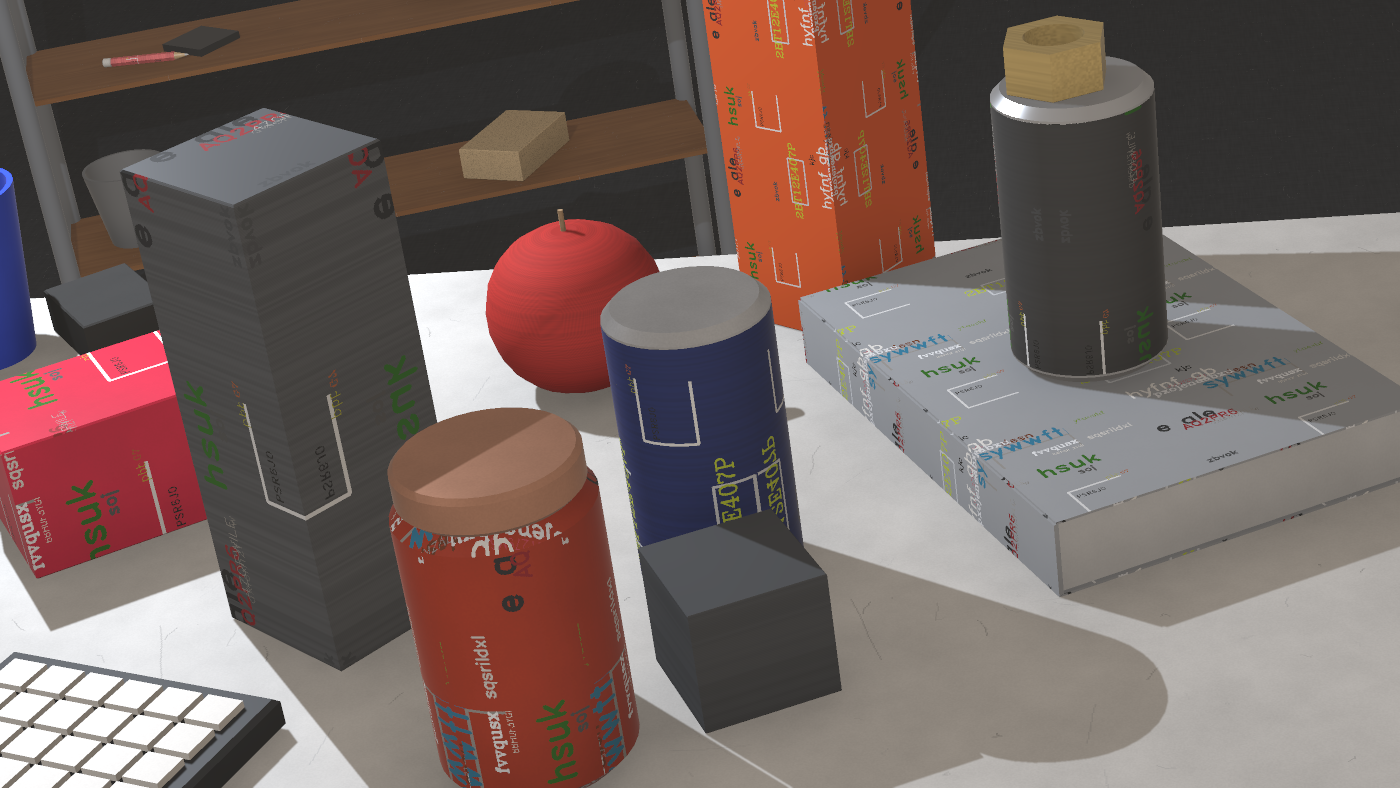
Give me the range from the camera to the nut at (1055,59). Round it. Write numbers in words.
one hundred two centimetres
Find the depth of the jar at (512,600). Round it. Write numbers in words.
eighty-eight centimetres
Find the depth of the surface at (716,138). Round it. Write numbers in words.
two hundred sixty-two centimetres
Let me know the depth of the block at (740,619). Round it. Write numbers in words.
ninety-three centimetres
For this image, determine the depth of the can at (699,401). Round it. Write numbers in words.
ninety-eight centimetres
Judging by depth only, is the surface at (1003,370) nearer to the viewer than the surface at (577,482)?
no
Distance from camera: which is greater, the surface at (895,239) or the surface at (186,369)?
the surface at (895,239)
